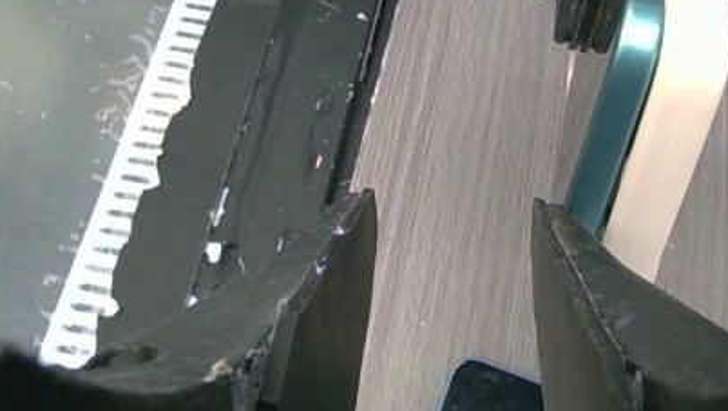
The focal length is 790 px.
- the surface at (x=413, y=154) distance from viewpoint: 48.0 cm.
- the surface at (x=415, y=335) range from camera: 44.5 cm.
- distance the surface at (x=451, y=89) to the surface at (x=165, y=210): 18.6 cm.
- the surface at (x=451, y=89) depth value: 49.4 cm.
- the surface at (x=402, y=335) distance to camera: 44.5 cm.
